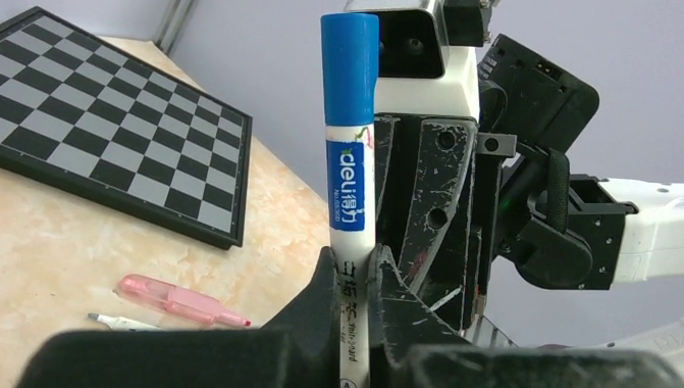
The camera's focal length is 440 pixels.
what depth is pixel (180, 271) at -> Roughly 42.7 centimetres.
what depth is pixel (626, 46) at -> Roughly 55.2 centimetres.
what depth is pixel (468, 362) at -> Roughly 3.3 centimetres.
